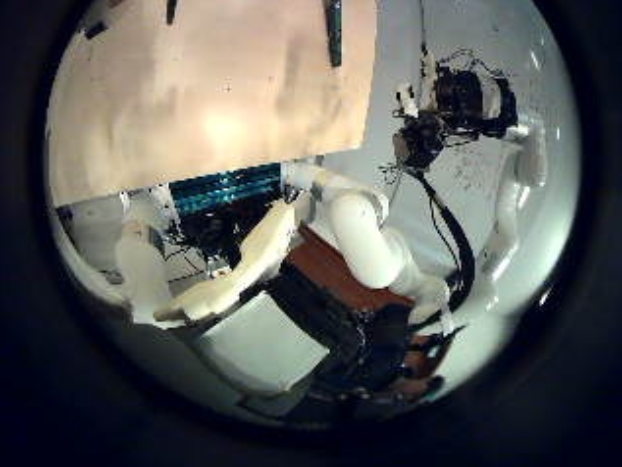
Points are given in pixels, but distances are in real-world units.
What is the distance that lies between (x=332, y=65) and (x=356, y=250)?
1.650 ft

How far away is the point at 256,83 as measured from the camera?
0.592ft

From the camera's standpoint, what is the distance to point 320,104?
1.038 feet

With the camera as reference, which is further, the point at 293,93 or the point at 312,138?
the point at 312,138

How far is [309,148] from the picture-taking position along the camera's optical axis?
1.326 feet

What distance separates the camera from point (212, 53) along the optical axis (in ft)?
0.30

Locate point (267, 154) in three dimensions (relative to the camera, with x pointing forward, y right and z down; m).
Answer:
(0.326, -0.112, -0.188)

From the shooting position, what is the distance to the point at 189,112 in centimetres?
15.5

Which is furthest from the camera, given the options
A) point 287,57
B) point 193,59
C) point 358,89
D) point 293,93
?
point 358,89

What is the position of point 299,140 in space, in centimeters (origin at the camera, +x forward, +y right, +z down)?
(36.0, -3.5, -25.5)

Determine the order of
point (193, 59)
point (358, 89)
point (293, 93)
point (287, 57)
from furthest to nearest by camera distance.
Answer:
point (358, 89) → point (293, 93) → point (287, 57) → point (193, 59)

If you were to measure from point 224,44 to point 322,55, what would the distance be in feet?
0.92

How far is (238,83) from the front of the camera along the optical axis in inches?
6.40

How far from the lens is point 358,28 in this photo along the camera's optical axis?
147mm

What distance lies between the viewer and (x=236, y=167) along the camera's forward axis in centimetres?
29.9

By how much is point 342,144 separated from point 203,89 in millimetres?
513

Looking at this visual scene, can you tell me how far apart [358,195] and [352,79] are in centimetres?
44.1

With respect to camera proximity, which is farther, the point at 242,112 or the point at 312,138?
the point at 312,138

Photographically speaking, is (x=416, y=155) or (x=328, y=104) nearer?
(x=416, y=155)

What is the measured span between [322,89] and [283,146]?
0.704ft

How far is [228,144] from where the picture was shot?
9.75 inches

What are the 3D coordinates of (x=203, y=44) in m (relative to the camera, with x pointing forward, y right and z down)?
(0.065, -0.202, -0.275)

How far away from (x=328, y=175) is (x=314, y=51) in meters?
0.35
